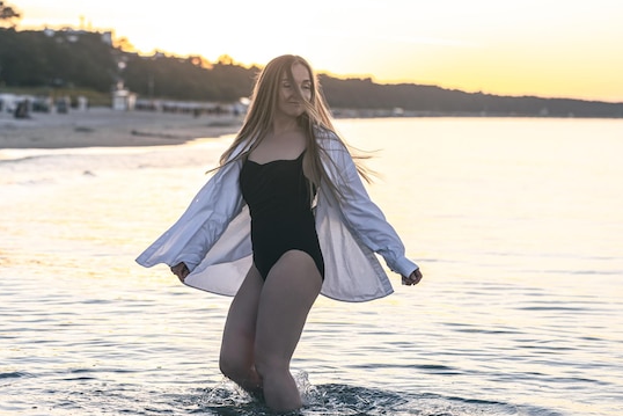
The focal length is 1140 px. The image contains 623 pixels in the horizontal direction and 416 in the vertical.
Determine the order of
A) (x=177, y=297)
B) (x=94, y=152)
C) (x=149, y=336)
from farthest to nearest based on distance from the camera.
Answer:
(x=94, y=152) > (x=177, y=297) > (x=149, y=336)

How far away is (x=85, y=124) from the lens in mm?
75201

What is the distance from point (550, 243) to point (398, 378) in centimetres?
995

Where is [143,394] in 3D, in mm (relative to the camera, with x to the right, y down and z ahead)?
(-1038, 1149, 7030)

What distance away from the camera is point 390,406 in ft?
22.7

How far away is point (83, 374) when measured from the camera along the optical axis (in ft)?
24.6

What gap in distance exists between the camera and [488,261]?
14.7 m

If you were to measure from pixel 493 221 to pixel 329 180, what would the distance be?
15.3m

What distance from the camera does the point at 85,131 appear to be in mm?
63220

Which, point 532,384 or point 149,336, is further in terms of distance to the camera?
point 149,336

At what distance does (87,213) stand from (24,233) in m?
3.47

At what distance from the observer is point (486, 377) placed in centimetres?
781

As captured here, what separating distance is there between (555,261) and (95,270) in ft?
19.8

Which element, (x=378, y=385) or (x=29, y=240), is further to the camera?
(x=29, y=240)

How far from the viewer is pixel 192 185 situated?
28324 mm

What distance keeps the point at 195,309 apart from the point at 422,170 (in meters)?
31.7

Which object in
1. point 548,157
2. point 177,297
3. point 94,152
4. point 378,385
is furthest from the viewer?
point 548,157

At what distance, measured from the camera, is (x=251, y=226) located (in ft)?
19.9

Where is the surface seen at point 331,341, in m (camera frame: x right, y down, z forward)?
(0.16, 1.06, 9.12)

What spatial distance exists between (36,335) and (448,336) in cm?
330

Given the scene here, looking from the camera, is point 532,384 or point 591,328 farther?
point 591,328

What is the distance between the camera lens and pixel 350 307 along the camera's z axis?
1087 cm

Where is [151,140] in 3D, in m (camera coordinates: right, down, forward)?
(-8.57, -3.59, 60.87)
